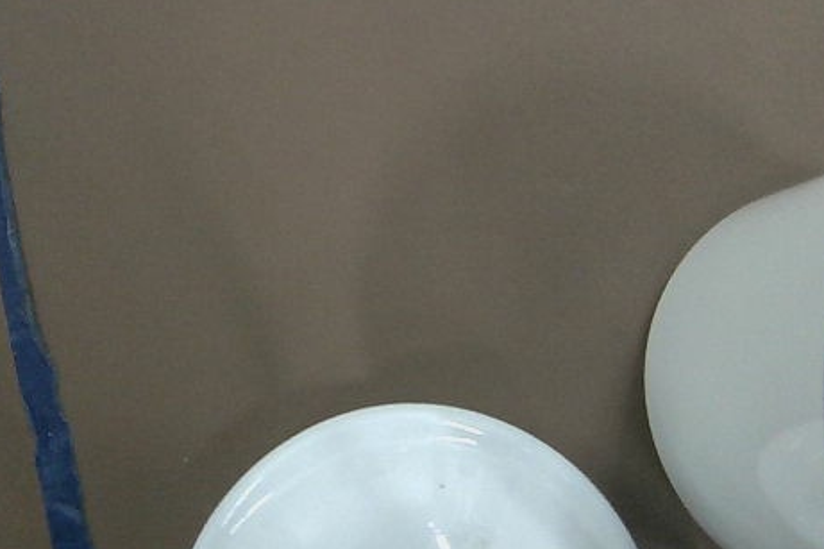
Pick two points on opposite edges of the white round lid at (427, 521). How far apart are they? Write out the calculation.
Physical size ~ 9.5 cm
Edges: (208, 521), (621, 521)
Size in pixels = 621 - 208 = 413 px
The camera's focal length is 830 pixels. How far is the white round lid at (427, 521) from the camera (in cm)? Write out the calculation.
Distance from the camera = focal length * physical size / size in pixels = 830 * 9.5 / 413 = 19.1 cm
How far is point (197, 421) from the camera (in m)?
0.205
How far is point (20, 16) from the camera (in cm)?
22.0
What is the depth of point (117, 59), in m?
0.218
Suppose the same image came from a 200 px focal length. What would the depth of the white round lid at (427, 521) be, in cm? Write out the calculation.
Distance from the camera = focal length * physical size / size in pixels = 200 * 9.5 / 413 = 4.6 cm
